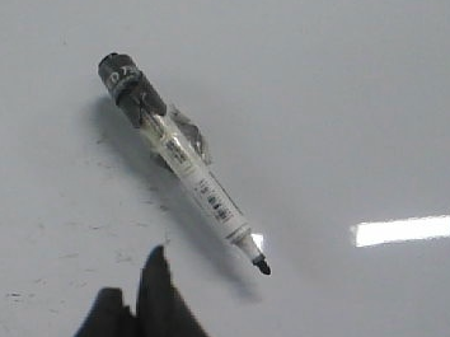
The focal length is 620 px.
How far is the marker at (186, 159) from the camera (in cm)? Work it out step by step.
Actual size ~ 13.1 cm
Endpoints: (105, 56), (265, 258)
Size in pixels = sqrt((265 - 105)**2 + (258 - 56)**2) = 258 px
Distance from the camera = focal length * actual size / size in pixels = 620 * 13.1 / 258 = 31.5 cm
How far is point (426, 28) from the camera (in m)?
0.339
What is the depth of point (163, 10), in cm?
35.8
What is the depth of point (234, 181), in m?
0.336
